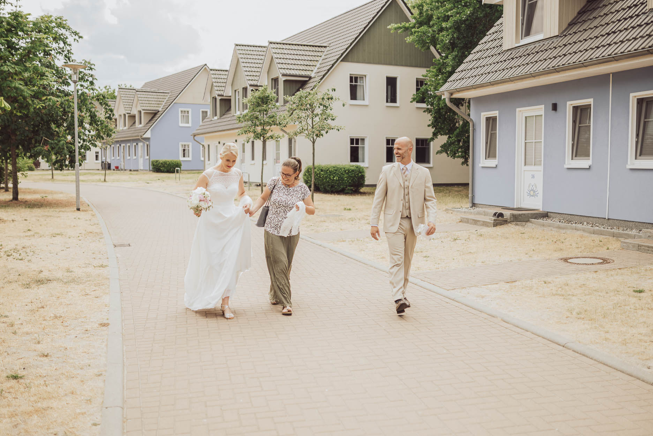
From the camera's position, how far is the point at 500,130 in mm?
17112

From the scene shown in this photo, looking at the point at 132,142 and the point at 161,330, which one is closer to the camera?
the point at 161,330

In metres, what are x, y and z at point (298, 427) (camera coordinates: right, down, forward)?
(-0.19, 1.40, 4.21)

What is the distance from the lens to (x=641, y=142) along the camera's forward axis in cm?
1289

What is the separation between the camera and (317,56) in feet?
104

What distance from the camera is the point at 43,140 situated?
72.7 feet

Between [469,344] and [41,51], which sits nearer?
[469,344]

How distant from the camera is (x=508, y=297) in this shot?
801 cm

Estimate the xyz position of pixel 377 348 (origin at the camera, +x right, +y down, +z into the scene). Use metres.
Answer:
(0.48, 1.24, 5.98)

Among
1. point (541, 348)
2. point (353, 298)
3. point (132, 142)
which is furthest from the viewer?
point (132, 142)

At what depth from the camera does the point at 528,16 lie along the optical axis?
53.5 feet

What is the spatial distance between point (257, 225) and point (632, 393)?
4.45m

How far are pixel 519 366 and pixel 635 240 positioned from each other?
23.9 feet

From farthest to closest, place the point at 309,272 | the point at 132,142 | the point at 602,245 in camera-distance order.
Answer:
the point at 132,142
the point at 602,245
the point at 309,272

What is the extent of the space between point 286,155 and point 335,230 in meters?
16.3

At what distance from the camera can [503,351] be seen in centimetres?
589

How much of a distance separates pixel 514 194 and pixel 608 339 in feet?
35.5

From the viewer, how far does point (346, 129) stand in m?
30.2

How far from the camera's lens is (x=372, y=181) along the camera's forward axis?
1231 inches

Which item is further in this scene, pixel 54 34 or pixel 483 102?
pixel 54 34

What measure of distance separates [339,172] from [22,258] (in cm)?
1751

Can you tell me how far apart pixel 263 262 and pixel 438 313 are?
4.42 m

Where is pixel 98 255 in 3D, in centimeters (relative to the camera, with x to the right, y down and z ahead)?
(-420, 69, 1153)
